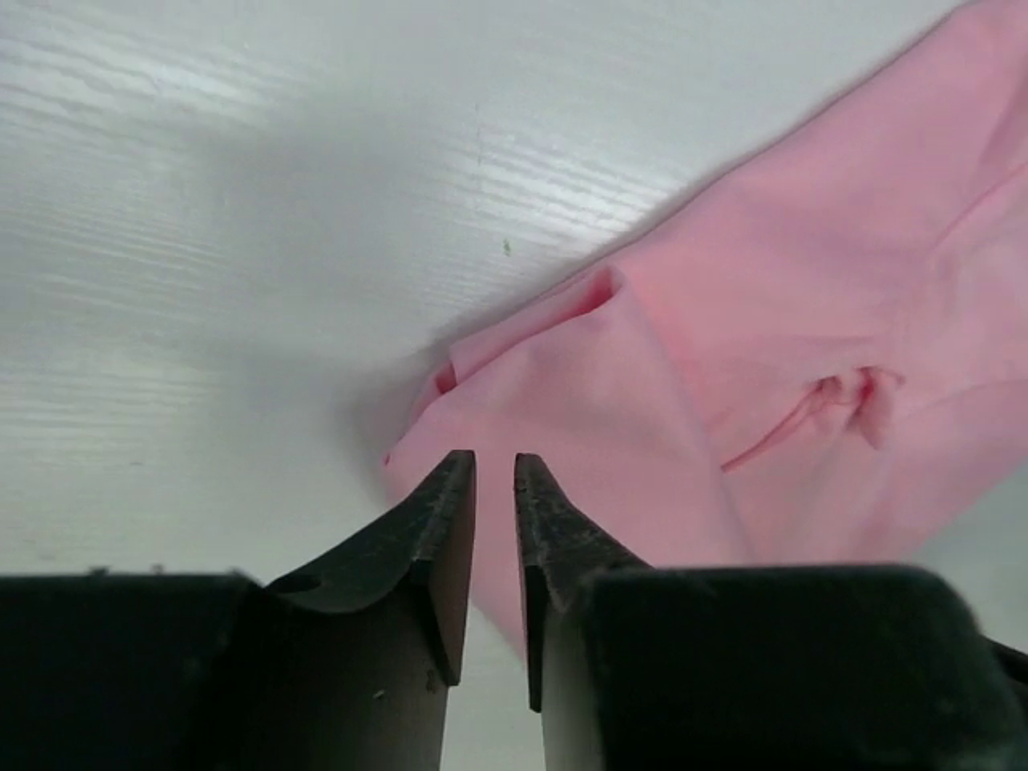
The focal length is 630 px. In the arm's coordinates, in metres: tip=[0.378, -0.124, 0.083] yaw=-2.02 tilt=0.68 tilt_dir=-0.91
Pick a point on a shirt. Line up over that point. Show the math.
Shirt: pixel (771, 370)
Going straight down, the gripper lands at: (441, 398)
Error right in the image ≈ 0.129 m
Error up in the image ≈ -0.003 m
Image right, in the arm's axes = (cos(yaw), sin(yaw)) = (cos(-2.02), sin(-2.02)) = (-0.434, -0.901)
Image up, in the arm's axes = (-sin(yaw), cos(yaw)) = (0.901, -0.434)
Move = error right × image right + error up × image up = 0.129 × (-0.434, -0.901) + (-0.003) × (0.901, -0.434) = (-0.059, -0.115) m
Goal = tip + move = (0.378, -0.124) + (-0.059, -0.115) = (0.319, -0.239) m
Length of the move = √((-0.059)² + (-0.115)²) = 0.129 m
Lined up already (within 0.02 m)? 0.129 ≥ 0.02, so no
